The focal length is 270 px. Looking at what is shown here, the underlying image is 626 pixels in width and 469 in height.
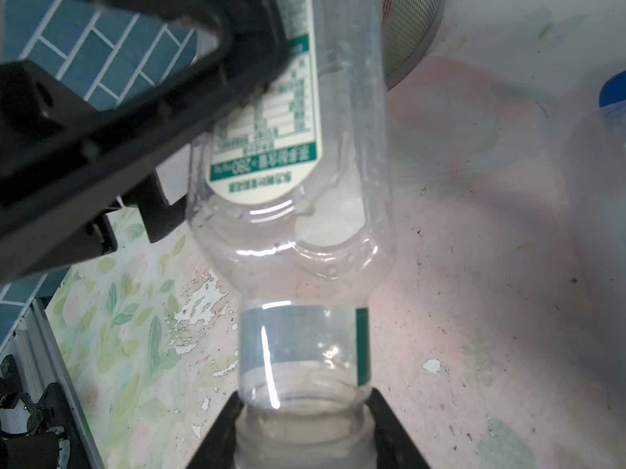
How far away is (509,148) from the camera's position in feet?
0.765

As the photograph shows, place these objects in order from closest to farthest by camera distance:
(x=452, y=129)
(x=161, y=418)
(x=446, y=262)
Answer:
(x=446, y=262)
(x=452, y=129)
(x=161, y=418)

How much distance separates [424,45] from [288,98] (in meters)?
0.295

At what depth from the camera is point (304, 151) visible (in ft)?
0.221

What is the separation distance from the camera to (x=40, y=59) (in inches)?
16.06

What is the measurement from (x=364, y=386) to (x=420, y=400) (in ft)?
0.535

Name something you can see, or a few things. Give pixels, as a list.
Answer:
- clear plastic bottle [306, 246]

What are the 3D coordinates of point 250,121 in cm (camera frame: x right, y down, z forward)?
(-1.6, -2.6, 6.9)

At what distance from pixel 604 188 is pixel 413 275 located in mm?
137

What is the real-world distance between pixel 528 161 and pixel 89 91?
0.630 m

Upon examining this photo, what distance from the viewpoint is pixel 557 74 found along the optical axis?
23.9 cm

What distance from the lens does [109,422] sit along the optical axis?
319 mm

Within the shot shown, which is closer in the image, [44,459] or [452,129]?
[452,129]

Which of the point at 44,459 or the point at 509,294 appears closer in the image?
the point at 509,294

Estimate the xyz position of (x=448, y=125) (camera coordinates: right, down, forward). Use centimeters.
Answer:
(12.5, -9.4, 26.2)

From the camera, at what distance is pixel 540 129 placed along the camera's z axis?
0.749 feet

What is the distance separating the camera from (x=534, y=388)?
0.176 metres

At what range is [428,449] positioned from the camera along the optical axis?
0.612 feet
